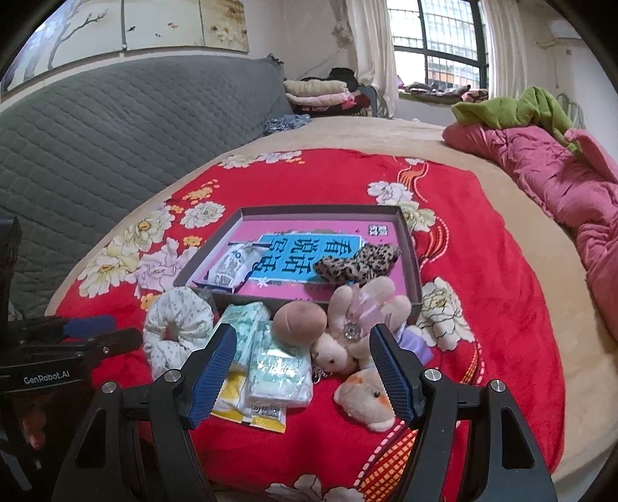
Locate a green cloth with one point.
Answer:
(514, 108)

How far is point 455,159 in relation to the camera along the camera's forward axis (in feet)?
2.246

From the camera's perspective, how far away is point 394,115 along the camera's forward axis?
2168 millimetres

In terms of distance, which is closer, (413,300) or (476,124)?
(413,300)

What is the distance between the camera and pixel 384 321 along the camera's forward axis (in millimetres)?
182

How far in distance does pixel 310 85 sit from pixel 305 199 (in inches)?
64.43

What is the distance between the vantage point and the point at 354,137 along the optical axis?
3.059 feet

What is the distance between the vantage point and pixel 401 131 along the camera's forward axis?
1.055m

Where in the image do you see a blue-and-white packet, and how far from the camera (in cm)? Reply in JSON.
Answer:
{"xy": [232, 267], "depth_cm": 29.2}

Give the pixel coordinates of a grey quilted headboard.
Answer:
(116, 135)

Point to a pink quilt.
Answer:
[560,182]

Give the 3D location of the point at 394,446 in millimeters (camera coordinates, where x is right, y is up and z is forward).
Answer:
(72, -144, 139)

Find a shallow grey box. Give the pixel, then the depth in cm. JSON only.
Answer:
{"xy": [408, 248], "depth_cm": 29.9}

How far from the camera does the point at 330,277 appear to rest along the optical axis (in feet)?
0.858

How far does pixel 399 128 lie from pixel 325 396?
4.555ft

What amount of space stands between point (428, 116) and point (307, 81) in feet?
4.947

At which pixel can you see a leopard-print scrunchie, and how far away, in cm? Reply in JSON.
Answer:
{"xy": [355, 263], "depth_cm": 24.1}

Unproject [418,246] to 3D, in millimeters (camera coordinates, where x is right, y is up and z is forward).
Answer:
(172, 28, 332)

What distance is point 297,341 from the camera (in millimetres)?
186

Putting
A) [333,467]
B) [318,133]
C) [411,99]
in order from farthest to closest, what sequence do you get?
[411,99], [318,133], [333,467]

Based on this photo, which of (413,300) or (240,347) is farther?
(413,300)

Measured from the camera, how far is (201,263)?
33.8cm

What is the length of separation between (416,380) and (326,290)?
0.211m
